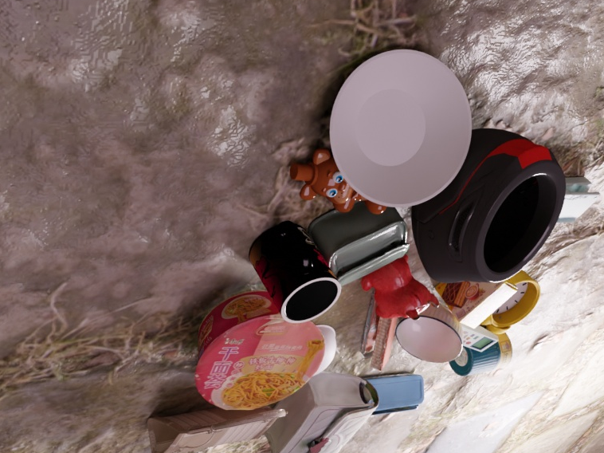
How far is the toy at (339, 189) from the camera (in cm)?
87.2
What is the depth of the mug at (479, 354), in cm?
144.4
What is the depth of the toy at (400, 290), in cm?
107.3
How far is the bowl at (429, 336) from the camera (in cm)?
125.9
